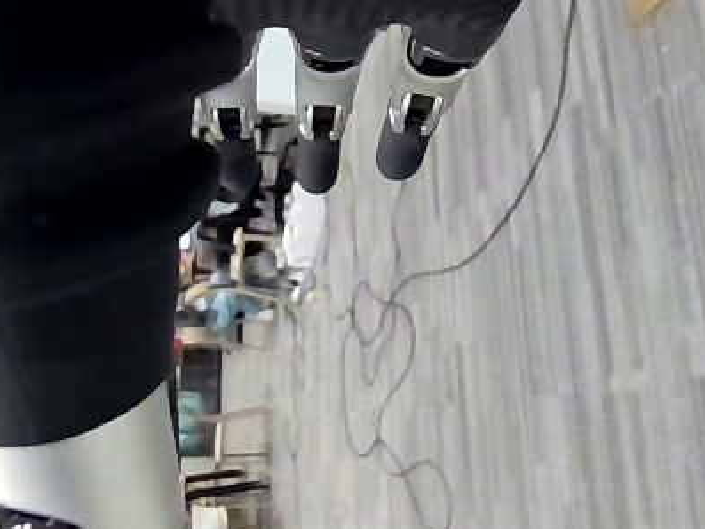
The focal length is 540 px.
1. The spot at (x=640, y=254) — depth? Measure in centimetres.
Its depth is about 85.3 cm.
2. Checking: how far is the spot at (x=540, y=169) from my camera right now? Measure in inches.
Somewhere near 43.5 in.
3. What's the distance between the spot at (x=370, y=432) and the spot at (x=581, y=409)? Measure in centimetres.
I get 115.1 cm.
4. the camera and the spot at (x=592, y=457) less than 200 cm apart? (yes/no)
yes
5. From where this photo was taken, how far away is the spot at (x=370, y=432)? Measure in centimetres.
It's 200.0 cm away.
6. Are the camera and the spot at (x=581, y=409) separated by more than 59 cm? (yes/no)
yes
